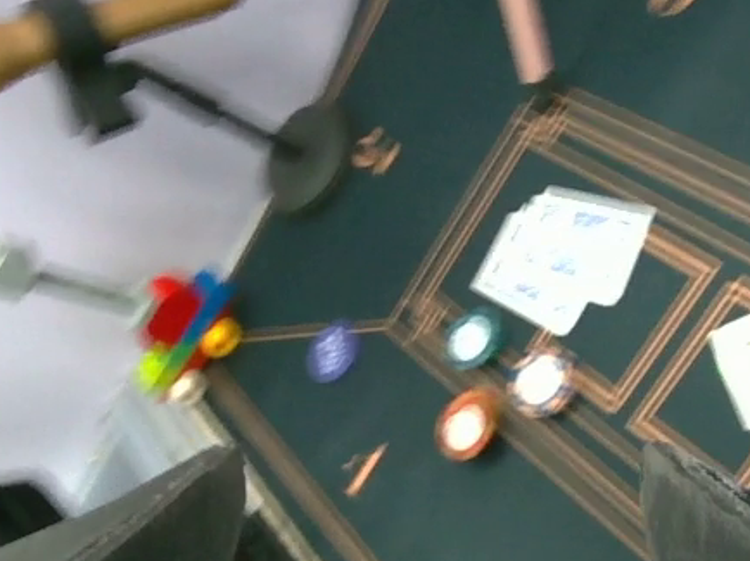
Prompt: Would the teal chip @ (x=474, y=337) make it through a 6.8 cm-wide passage? Reply YES or NO.
Response: YES

